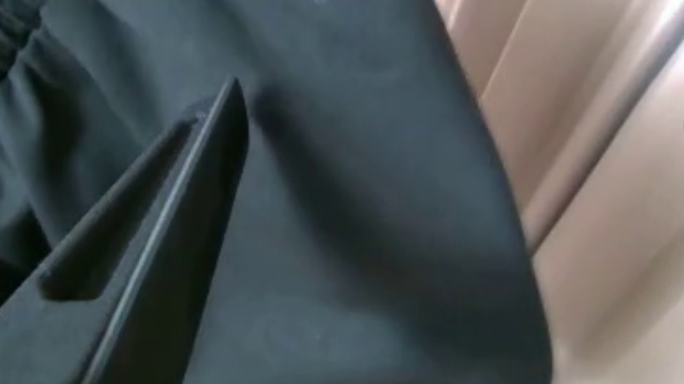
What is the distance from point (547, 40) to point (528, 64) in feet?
0.200

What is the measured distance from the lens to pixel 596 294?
0.939 meters

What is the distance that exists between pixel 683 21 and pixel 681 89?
7.6 centimetres

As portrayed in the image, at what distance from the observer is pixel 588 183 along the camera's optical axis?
2.670 ft

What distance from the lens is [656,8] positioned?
66.0 cm

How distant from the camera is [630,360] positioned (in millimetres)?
845

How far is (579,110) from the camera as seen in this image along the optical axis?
85.5cm

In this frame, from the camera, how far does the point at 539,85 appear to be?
923 mm

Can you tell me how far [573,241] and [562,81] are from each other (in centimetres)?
24.3

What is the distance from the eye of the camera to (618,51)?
2.446 ft

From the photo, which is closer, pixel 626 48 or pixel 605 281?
pixel 626 48

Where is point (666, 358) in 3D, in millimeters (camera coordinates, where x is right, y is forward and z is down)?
(446, 804, 231)

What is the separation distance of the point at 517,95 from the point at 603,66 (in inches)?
7.69

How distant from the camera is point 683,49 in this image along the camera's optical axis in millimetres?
626

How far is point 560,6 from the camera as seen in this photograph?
2.695 ft

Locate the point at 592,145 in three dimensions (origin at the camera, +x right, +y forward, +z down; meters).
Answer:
(0.348, 0.804, -0.063)

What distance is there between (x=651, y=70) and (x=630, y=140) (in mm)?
91

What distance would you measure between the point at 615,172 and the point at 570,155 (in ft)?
0.329

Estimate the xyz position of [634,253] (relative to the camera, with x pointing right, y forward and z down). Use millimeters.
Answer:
(420, 836, 89)
